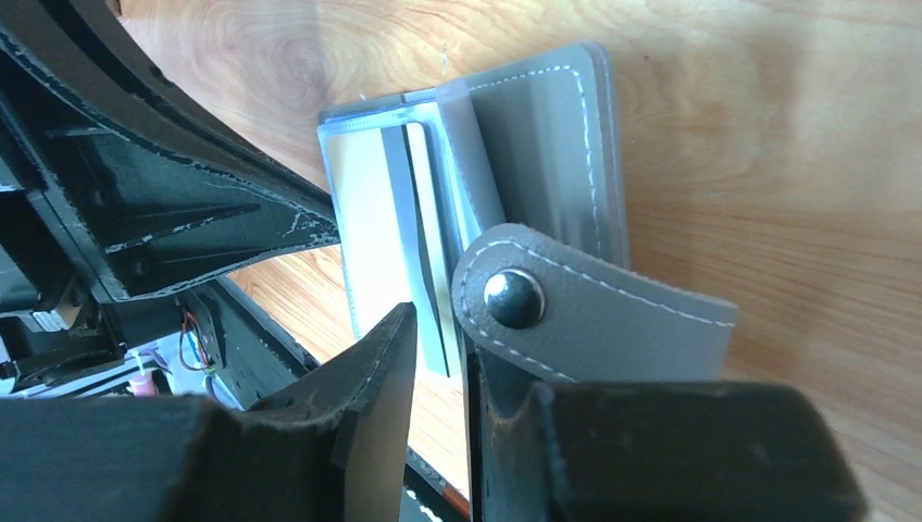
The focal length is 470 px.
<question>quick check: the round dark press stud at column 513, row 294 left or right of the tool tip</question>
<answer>Easy: right.</answer>
